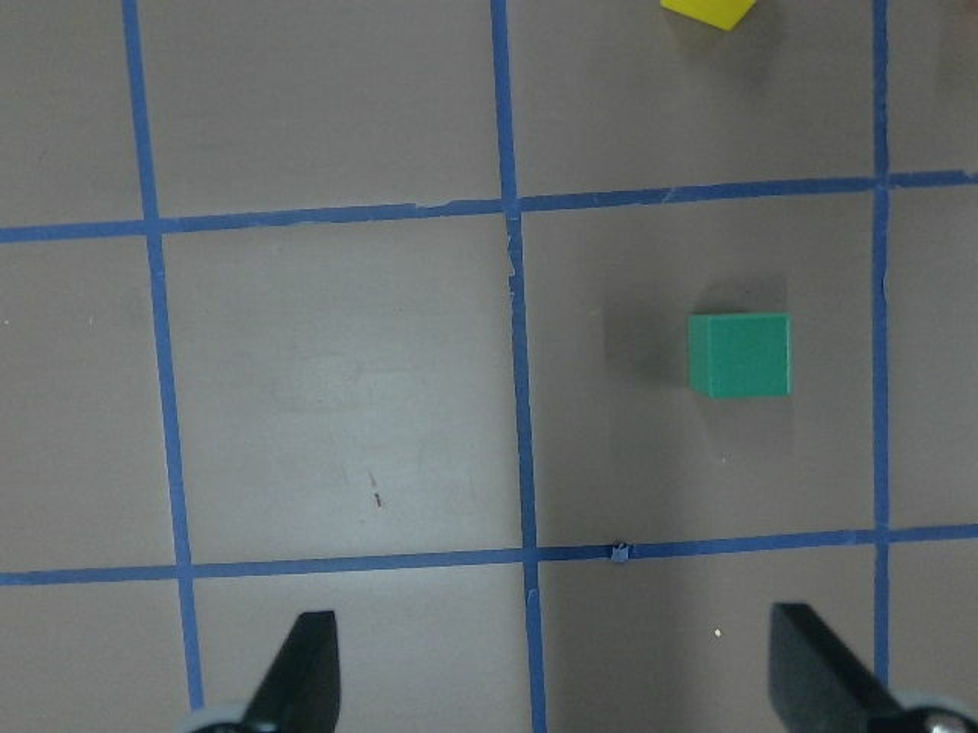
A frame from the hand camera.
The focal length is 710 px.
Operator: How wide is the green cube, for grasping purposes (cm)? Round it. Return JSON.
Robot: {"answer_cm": 6}
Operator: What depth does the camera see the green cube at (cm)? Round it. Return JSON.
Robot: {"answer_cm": 42}
